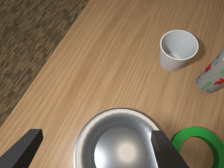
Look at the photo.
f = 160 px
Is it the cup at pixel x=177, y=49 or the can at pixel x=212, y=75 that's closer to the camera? The can is the nearer one.
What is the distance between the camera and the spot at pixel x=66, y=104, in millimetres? I'd say 426 millimetres.
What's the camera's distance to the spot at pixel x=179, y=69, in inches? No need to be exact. Estimated at 17 inches.
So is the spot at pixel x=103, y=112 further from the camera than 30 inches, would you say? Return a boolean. False
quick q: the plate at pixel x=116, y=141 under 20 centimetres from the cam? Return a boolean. False
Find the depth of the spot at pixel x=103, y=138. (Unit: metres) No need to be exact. Looks like 0.38 metres.
